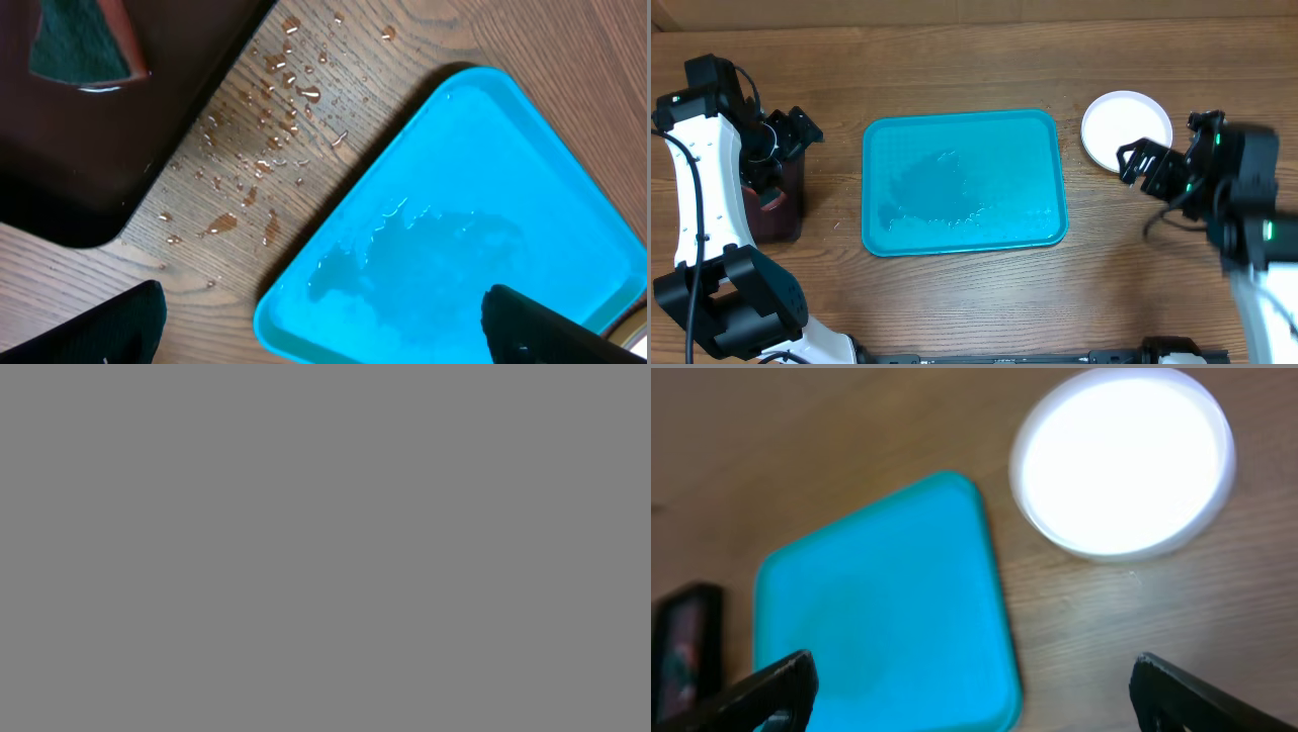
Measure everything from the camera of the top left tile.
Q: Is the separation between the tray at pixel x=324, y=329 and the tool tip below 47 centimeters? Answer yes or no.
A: yes
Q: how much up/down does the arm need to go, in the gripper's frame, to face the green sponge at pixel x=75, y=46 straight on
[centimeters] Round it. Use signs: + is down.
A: -6
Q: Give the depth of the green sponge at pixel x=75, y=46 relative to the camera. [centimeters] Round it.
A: 16
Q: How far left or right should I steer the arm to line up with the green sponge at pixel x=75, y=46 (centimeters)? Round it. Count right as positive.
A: -13
